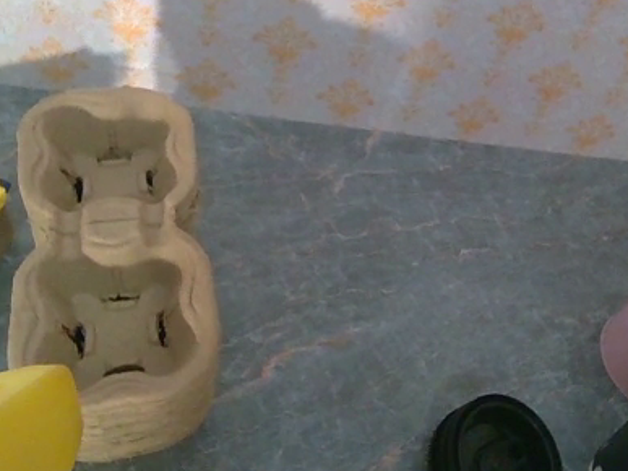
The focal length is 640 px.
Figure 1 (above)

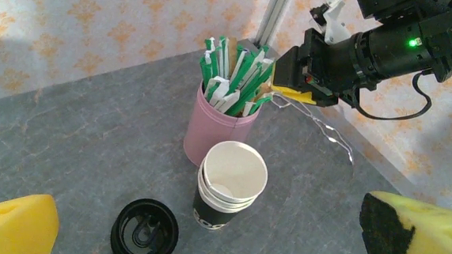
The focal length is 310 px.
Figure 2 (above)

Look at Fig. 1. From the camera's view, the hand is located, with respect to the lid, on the left.
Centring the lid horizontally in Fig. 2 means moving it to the right.
